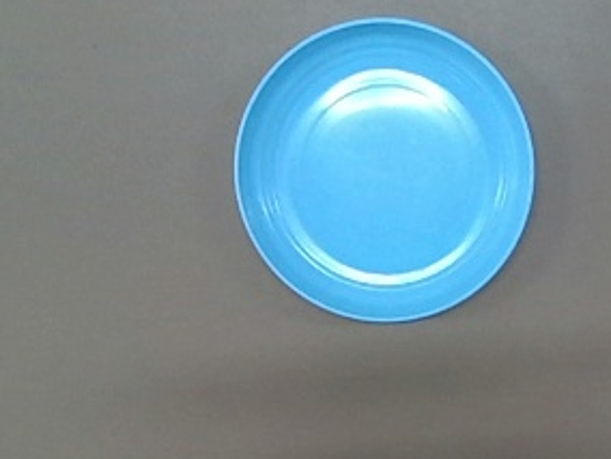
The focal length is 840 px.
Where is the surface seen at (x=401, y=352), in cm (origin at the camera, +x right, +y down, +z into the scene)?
(6.8, 8.7, 58.7)

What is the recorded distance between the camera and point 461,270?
563 millimetres

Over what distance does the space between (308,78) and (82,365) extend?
0.262 m

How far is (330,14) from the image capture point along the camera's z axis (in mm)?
572

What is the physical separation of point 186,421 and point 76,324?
104 mm

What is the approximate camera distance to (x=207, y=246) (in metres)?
0.600

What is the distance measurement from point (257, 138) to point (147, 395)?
0.667 ft

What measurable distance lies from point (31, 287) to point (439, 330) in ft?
0.958

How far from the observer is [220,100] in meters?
0.588

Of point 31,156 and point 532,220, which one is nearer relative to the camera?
point 532,220

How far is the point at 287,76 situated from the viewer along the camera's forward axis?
22.25 inches

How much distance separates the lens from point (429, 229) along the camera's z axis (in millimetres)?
568

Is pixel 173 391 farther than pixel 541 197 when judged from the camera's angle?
Yes

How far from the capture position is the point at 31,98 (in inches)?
23.92

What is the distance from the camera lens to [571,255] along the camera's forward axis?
56.3cm

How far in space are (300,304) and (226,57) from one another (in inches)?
6.89

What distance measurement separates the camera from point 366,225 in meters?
0.575

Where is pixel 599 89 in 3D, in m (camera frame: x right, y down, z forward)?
(0.197, -0.094, 0.550)

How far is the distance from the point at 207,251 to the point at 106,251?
0.072m

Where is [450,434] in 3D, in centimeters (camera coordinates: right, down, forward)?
(10.5, 14.8, 58.6)

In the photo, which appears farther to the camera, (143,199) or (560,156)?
(143,199)
